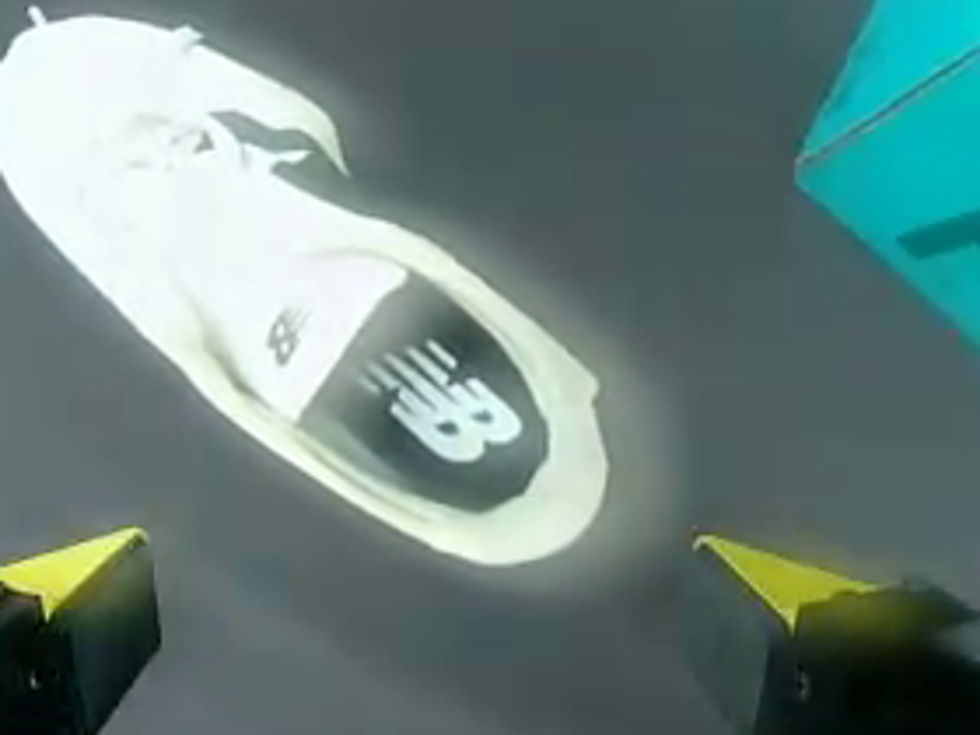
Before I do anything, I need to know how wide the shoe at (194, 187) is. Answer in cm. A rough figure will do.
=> Close to 7 centimeters.
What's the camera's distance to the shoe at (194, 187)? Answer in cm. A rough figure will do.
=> 22 centimeters from the camera.
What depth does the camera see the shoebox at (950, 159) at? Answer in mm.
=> The depth is 199 millimeters.
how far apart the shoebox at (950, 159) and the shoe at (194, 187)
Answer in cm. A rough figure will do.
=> It comes to 25 centimeters.
